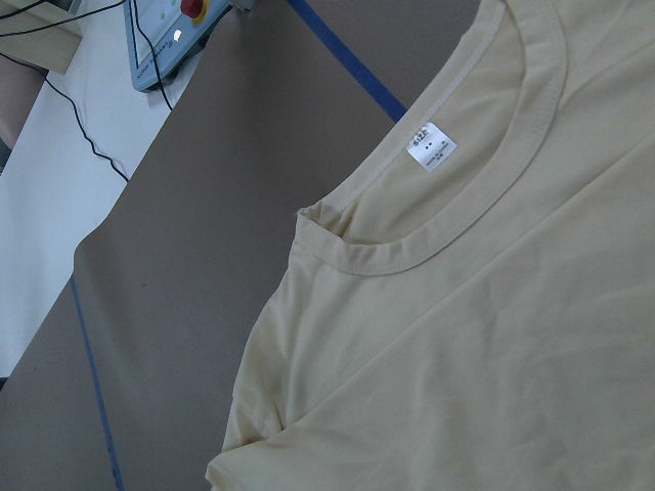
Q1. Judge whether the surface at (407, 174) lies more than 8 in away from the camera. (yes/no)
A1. yes

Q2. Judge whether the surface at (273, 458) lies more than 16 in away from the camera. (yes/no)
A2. no

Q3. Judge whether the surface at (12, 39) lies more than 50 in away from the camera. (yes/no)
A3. no

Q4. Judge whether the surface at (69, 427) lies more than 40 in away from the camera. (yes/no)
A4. no

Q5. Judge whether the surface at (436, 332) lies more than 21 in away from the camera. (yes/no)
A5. no

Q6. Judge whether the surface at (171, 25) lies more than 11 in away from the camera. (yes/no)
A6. yes

